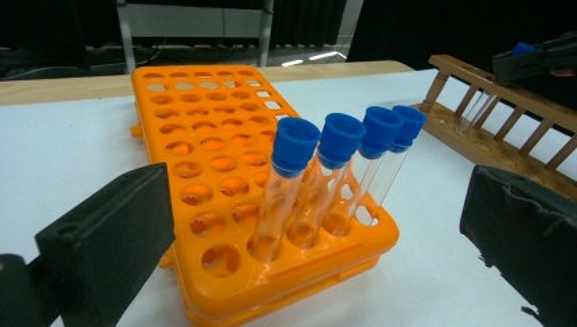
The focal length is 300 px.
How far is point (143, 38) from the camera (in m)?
1.868
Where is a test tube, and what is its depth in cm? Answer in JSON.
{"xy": [297, 136], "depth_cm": 11.1}
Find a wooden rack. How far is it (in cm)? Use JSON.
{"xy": [483, 146], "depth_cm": 35.5}
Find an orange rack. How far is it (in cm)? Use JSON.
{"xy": [211, 108], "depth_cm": 24.4}
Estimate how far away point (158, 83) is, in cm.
26.3
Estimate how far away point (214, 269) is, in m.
0.143
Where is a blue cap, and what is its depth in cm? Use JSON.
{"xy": [343, 130], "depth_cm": 11.7}
